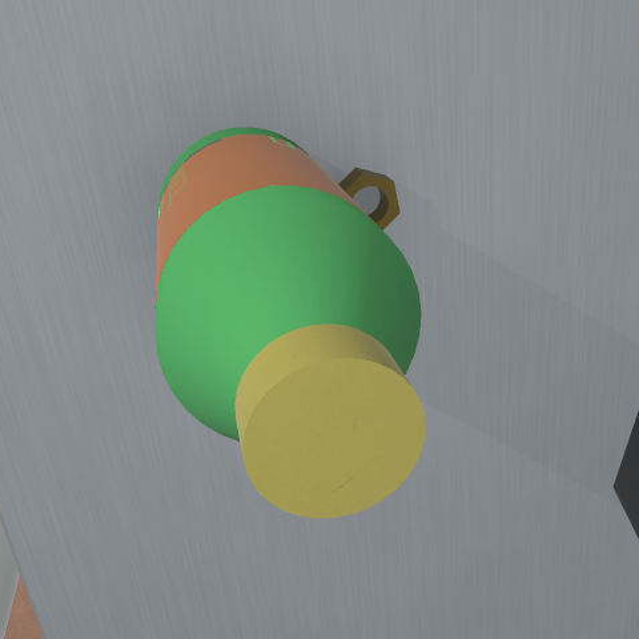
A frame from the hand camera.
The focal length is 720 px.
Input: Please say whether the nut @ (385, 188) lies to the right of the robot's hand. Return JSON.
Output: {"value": true}
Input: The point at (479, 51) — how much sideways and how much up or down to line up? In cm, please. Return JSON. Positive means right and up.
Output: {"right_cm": 5.9, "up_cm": 2.2}
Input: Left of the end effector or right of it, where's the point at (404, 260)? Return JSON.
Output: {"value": "right"}
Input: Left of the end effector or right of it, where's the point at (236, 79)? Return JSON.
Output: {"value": "left"}
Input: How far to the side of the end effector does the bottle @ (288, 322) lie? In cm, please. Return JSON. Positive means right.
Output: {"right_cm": 0.4}
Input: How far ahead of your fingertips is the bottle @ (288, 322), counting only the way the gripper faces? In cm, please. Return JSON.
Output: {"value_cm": 3.2}
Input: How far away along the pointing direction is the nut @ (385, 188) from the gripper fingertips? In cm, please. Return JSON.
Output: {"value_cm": 15.1}
